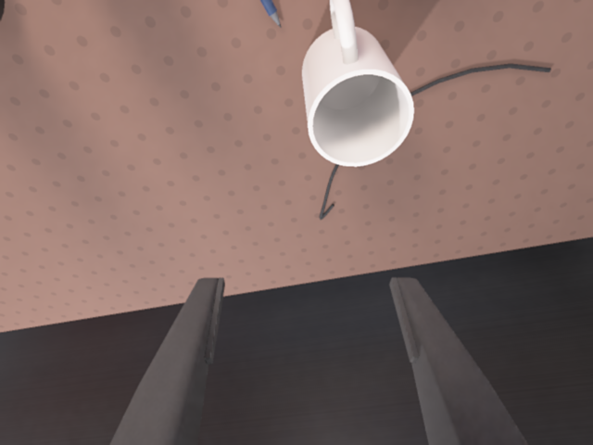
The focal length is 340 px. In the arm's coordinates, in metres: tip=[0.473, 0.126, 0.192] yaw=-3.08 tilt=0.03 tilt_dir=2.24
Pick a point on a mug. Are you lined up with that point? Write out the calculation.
Mug: at (357, 102)
Going straight down, the gripper lands at: (292, 54)
Gap right in the image: about 0.061 m
Gap up in the image: about -0.041 m
Image right, in the arm's axes = (cos(yaw), sin(yaw)) = (cos(-3.08), sin(-3.08)) = (-0.998, -0.062)
Image up, in the arm's axes = (-sin(yaw), cos(yaw)) = (0.062, -0.998)
Move = gap right * image right + gap up * image up = 0.061 * (-0.998, -0.062) + (-0.041) * (0.062, -0.998) = (-0.063, 0.037) m
Target = tip + move = (0.473, 0.126) + (-0.063, 0.037) = (0.410, 0.163) m
Distance to move = sqrt((-0.063)^2 + 0.037^2) = 0.073 m
Lined up (within 0.02 m)? 0.073 >= 0.02, so no
